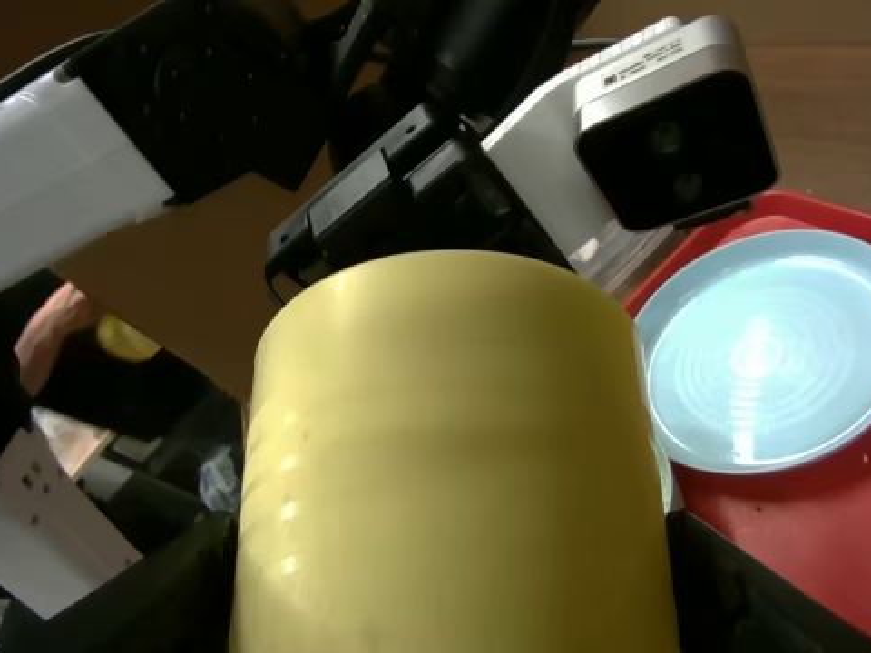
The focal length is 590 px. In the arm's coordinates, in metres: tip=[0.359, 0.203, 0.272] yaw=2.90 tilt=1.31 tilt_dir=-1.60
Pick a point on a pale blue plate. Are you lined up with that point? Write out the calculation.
Pale blue plate: pixel (782, 345)
Going straight down, the gripper lands at: (448, 541)
Error right in the picture ~ 0.052 m
Error up in the picture ~ 0.226 m
Picture right, in the arm's axes = (cos(yaw), sin(yaw)) = (cos(2.90), sin(2.90)) = (-0.971, 0.239)
Picture up, in the arm's axes = (-sin(yaw), cos(yaw)) = (-0.239, -0.971)
Move = error right * picture right + error up * picture up = 0.052 * (-0.971, 0.239) + 0.226 * (-0.239, -0.971) = (-0.105, -0.207) m
Target = tip + move = (0.359, 0.203) + (-0.105, -0.207) = (0.254, -0.004) m
Distance to move = sqrt((-0.105)**2 + (-0.207)**2) = 0.232 m
Lined up (within 0.02 m)? 0.232 >= 0.02, so no
